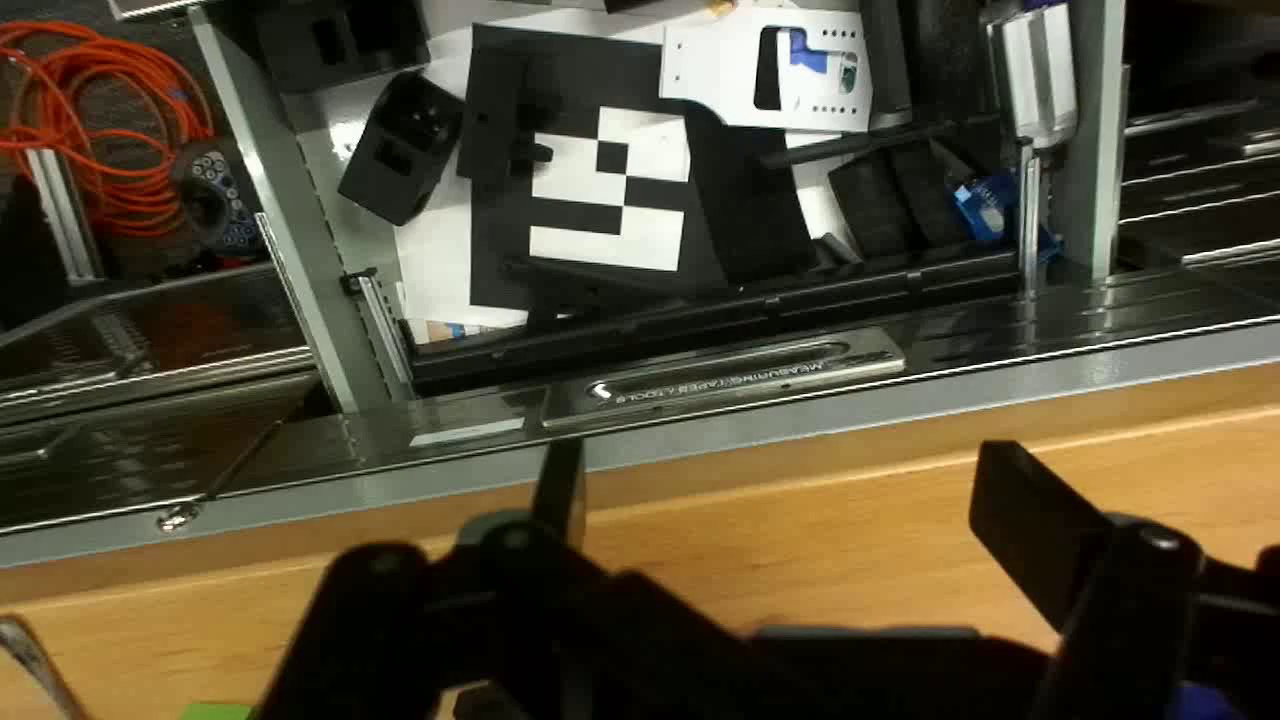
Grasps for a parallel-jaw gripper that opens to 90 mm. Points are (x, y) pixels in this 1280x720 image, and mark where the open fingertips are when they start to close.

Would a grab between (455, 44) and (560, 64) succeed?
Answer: Yes

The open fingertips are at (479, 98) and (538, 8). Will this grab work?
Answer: No

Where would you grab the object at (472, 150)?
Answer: [[480, 37], [513, 182]]

